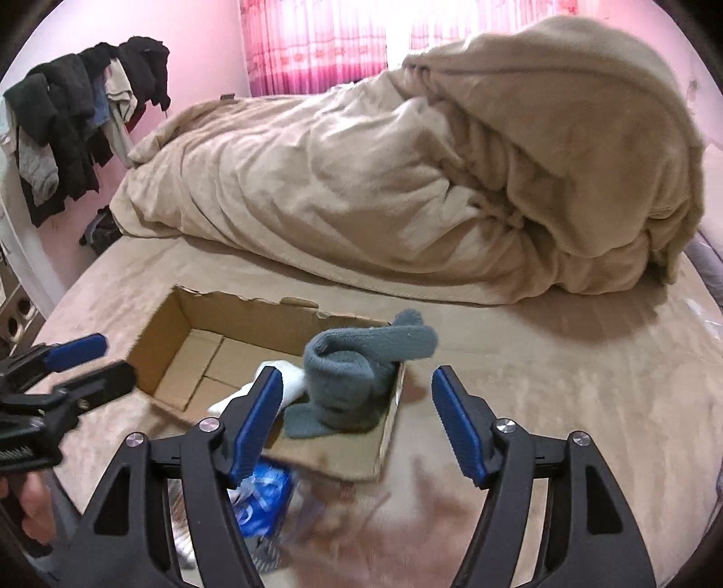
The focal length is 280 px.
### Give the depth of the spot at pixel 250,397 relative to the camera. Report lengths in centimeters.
Close to 9.3 cm.

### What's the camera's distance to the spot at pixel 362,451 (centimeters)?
The depth is 20.5 cm.

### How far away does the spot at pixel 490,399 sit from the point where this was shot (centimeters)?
Depth: 23.6 cm.

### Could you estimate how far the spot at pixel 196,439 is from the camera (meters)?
Looks like 0.065 m.

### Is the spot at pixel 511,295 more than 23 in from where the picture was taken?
no

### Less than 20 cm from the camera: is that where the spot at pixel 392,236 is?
no

